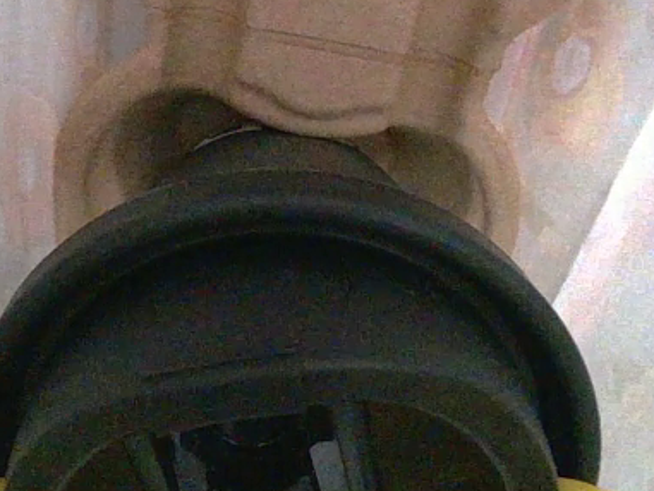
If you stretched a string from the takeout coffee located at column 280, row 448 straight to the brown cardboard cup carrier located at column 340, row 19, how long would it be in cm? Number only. 8.5
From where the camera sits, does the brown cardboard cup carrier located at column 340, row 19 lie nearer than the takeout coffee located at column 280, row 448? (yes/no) No.
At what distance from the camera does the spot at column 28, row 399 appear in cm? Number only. 8.3
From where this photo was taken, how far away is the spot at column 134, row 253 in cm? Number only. 8.1
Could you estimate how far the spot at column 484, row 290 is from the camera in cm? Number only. 8.7
